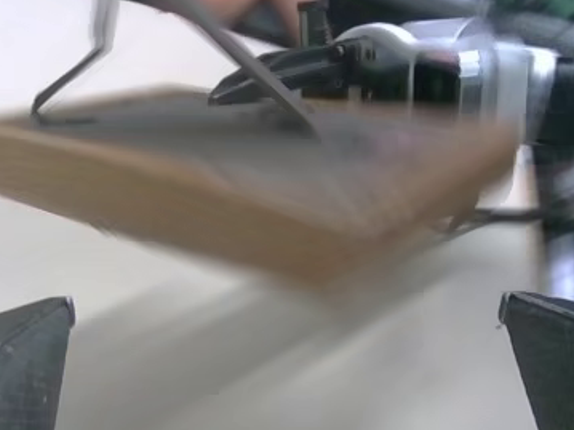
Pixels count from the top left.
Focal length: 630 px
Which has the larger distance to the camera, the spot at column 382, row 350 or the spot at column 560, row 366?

the spot at column 382, row 350

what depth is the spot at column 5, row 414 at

6.6 cm

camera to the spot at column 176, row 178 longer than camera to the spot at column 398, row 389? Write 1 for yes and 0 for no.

0

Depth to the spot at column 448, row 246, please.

45.3 cm

